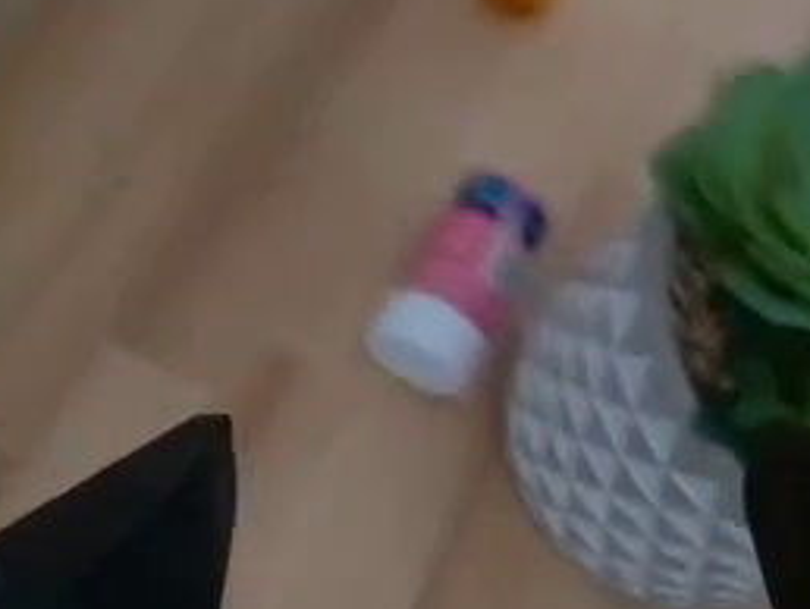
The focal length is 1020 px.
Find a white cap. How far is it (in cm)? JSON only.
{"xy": [425, 340], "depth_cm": 34.0}
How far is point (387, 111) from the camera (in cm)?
41.5
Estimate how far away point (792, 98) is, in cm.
26.4
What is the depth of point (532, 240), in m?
0.376
